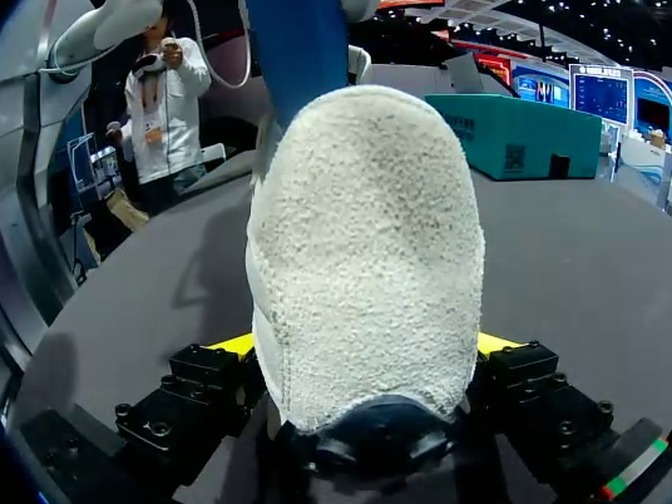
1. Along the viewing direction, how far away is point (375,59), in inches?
80.5 inches
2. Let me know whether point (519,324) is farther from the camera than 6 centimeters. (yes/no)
Yes
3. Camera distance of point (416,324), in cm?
6.1 centimeters
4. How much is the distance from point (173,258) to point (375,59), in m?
2.620 meters
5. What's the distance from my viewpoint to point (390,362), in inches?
2.4 inches
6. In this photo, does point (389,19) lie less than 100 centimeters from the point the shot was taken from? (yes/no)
No
